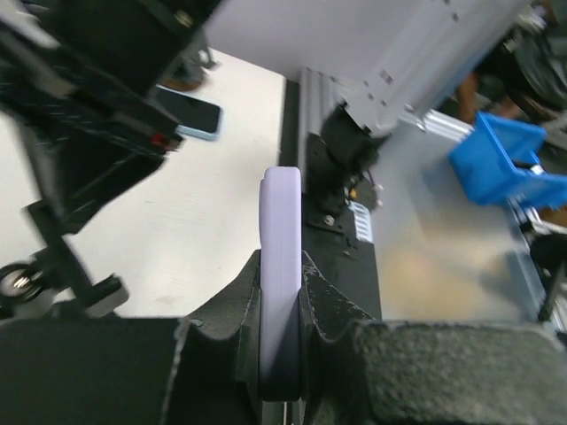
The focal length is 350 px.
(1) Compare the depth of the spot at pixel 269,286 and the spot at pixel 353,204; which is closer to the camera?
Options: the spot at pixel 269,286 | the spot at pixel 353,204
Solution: the spot at pixel 269,286
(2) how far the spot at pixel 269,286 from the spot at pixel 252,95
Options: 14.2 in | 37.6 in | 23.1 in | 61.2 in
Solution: 23.1 in
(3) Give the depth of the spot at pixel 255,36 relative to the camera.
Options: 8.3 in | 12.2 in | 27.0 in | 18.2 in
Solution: 27.0 in
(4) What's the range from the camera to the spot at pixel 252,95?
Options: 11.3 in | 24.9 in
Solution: 24.9 in
